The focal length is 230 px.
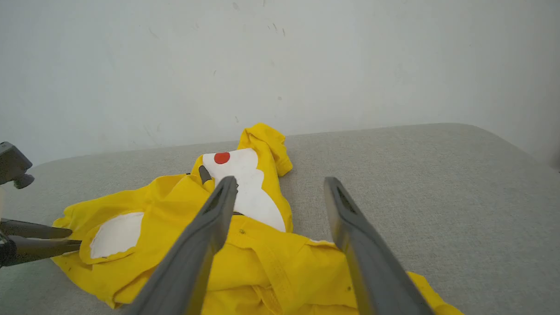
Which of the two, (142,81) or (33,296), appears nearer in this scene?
(33,296)

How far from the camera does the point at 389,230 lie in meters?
0.252

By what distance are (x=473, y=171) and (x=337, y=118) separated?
0.350 meters

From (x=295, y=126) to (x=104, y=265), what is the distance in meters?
0.508

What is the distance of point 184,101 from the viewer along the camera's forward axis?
60.0 centimetres

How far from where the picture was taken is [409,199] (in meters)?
0.288

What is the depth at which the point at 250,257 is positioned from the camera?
190 mm

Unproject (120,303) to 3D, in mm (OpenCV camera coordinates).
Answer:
(-149, 137, 209)

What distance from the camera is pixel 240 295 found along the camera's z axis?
0.180 meters

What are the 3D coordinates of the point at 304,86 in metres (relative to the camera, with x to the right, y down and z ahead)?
(0.061, -0.182, 0.577)

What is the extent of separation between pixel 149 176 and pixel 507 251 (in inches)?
19.13

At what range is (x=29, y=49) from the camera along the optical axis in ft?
1.706

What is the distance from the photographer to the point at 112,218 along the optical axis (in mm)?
295

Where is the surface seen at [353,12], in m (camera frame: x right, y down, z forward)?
(0.159, -0.315, 0.482)

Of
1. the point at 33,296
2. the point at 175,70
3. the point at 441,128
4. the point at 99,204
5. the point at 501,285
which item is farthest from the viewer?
the point at 175,70

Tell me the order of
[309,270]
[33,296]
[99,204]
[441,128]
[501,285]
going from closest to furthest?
1. [309,270]
2. [501,285]
3. [33,296]
4. [99,204]
5. [441,128]

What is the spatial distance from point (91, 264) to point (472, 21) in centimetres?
80.4

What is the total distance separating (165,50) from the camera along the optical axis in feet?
1.729

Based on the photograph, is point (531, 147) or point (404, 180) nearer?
point (404, 180)

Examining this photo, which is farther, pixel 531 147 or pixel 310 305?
pixel 531 147

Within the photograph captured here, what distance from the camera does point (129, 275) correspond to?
209mm

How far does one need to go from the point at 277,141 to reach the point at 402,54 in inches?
16.09

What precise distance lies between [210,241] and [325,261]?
5.01 inches
